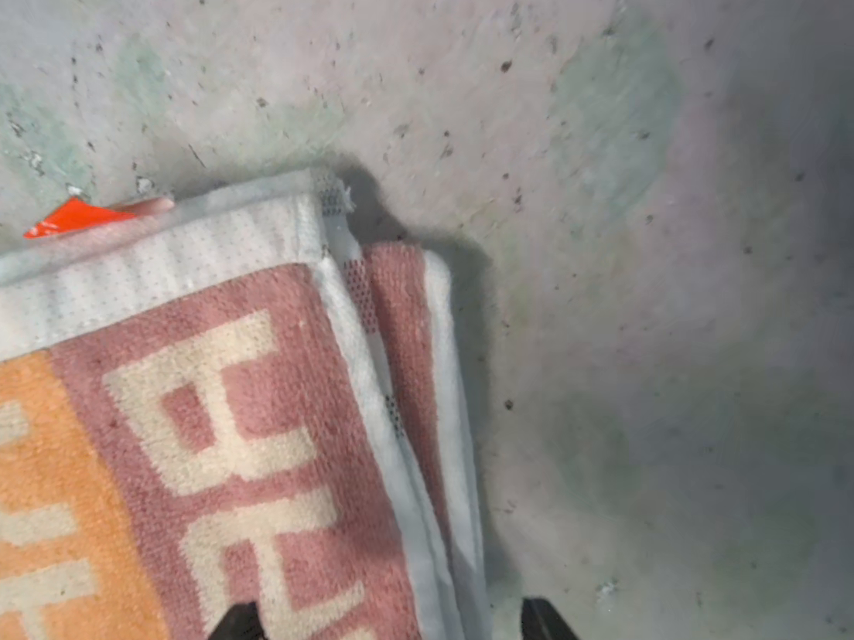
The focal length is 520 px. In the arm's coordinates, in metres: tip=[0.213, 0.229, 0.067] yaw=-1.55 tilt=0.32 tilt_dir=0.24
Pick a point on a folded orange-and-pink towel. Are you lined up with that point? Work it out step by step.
Folded orange-and-pink towel: at (189, 474)
Where the gripper would land: (388, 531)
Gap right in the picture ≈ -0.049 m
Gap up in the picture ≈ 0.011 m
Picture right, in the arm's axes = (cos(yaw), sin(yaw)) = (cos(-1.55), sin(-1.55)) = (0.021, -1.000)
Picture up, in the arm's axes = (-sin(yaw), cos(yaw)) = (1.000, 0.021)
Move = gap right · picture right + gap up · picture up = -0.049 · (0.021, -1.000) + 0.011 · (1.000, 0.021) = (0.010, 0.049) m
Goal = tip + move = (0.213, 0.229) + (0.010, 0.049) = (0.223, 0.278) m
Length of the move = √(0.010² + 0.049²) = 0.050 m
Lined up (within 0.02 m)? 0.050 ≥ 0.02, so no
